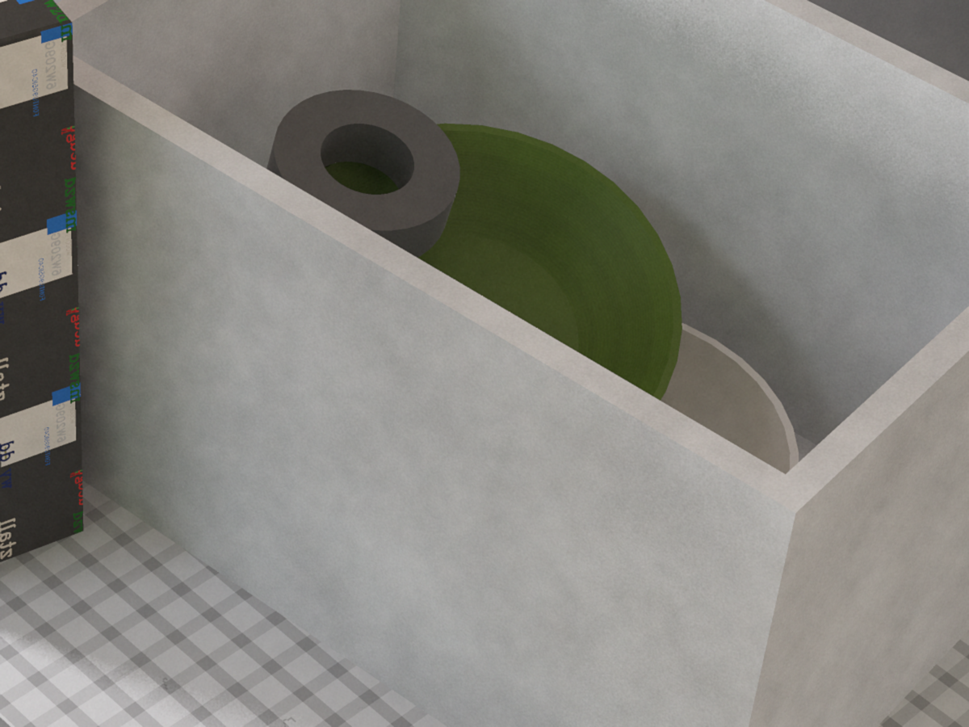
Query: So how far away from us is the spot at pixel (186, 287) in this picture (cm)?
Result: 86.8cm
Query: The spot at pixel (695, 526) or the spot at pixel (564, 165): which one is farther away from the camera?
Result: The spot at pixel (564, 165)
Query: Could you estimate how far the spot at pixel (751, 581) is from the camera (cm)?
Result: 76.6cm
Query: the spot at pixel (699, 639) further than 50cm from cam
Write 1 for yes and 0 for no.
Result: 1
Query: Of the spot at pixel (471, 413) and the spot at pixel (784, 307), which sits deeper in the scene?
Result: The spot at pixel (784, 307)
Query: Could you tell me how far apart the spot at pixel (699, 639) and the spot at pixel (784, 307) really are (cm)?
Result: 21.6cm
